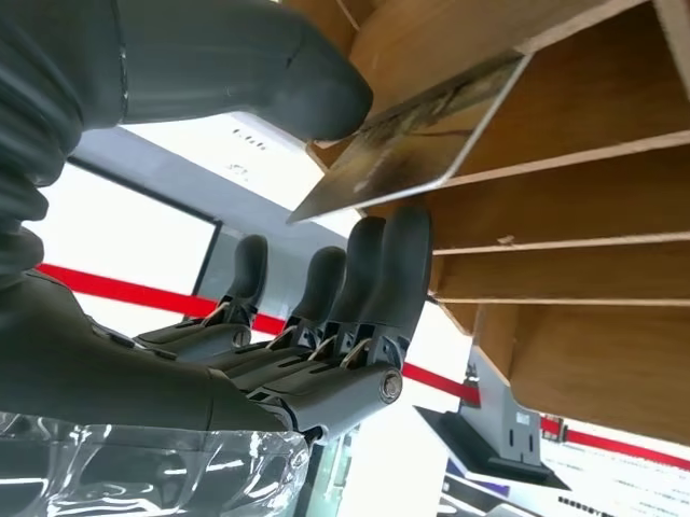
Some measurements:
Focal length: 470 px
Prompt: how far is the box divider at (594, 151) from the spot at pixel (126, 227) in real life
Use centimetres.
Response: 339.9 cm

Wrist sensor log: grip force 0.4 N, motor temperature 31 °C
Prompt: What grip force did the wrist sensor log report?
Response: The reported grip force was 0.4 N.

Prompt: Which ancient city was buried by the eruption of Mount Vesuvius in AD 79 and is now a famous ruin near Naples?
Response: Pompeii

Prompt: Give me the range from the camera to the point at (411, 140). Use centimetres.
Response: 9.8 cm

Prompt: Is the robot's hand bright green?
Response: No, it's dark grey

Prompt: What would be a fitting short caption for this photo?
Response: Robot hand beside wooden compartments

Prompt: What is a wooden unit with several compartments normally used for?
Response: It is used for storing and sorting items.

